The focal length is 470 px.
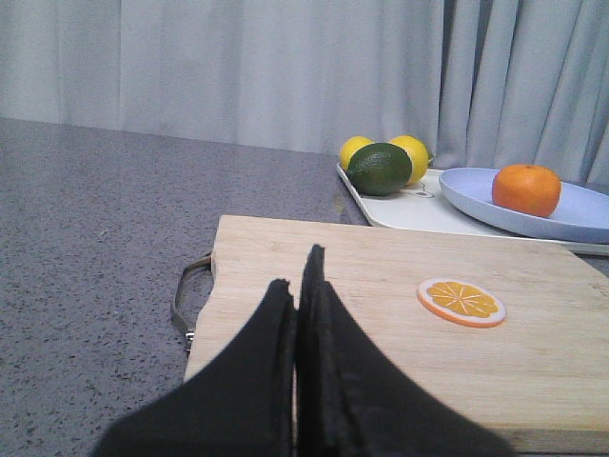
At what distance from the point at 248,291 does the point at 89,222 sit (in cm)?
18.9

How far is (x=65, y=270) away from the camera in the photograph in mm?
320

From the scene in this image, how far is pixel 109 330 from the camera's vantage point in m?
0.265

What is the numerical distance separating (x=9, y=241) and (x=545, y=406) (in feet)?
1.198

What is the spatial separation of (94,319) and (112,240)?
0.112 m

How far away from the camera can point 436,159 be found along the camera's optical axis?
80.1 centimetres

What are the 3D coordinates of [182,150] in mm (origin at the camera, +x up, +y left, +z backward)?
(82, 179, -680)

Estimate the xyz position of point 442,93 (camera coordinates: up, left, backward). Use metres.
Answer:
(0.185, -0.224, -0.762)

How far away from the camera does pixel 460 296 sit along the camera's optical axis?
12.44 inches

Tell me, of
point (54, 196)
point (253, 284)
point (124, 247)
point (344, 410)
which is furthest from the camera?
point (54, 196)

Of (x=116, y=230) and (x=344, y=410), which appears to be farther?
(x=116, y=230)

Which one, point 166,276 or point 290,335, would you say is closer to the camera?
point 290,335

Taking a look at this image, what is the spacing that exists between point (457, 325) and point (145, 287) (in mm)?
203

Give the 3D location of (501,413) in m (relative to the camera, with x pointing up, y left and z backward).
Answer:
(-0.096, -0.092, -0.220)

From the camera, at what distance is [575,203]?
608 mm

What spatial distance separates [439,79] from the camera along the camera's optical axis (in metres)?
0.742

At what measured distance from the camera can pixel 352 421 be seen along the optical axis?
6.0 centimetres

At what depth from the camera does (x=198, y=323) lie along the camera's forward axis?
0.255m

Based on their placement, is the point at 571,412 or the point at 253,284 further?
the point at 253,284

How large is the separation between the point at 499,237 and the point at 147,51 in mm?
554

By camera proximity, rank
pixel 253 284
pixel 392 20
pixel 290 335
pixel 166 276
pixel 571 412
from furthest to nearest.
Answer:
pixel 392 20
pixel 166 276
pixel 253 284
pixel 571 412
pixel 290 335

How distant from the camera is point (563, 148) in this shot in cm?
82.8

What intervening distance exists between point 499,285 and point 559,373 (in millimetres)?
101
